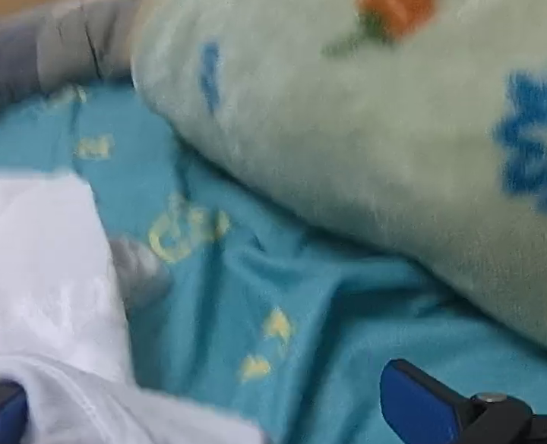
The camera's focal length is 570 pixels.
> farther from camera: the spot at pixel (472,363) or the spot at pixel (161,65)?
the spot at pixel (161,65)
> Depth of the green blanket located at (482,121) from the viewer?
roughly 237 mm
> how about the spot at pixel (299,333), is it farther than 200 mm from the camera
Yes or no?
yes
> How far back from the lens is the spot at pixel (541,162)?
roughly 217 mm
